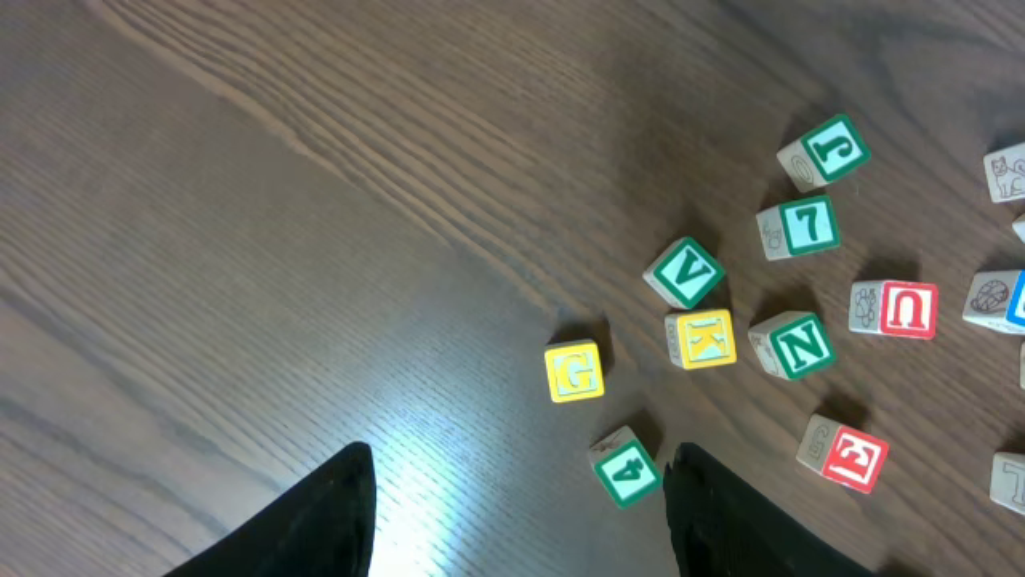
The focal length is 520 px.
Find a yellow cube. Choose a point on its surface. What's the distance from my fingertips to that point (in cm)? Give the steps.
Where the fingertips would meet: pixel (510, 473), depth ~ 9.5 cm
Yellow cube: pixel (574, 379), depth ~ 29.3 cm
Ahead = object depth - fingertip depth = 29.3 - 9.5 = 19.8 cm
Right of the fingertips ~ 3.4 cm
Down from the fingertips ~ 1.7 cm
Total distance = sqrt(ahead**2 + right**2 + down**2) = sqrt(19.8**2 + 3.4**2 + 1.7**2) = 20.2 cm
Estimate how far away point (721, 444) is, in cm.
31.8
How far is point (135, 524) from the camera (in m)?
0.335
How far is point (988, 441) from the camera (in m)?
0.310
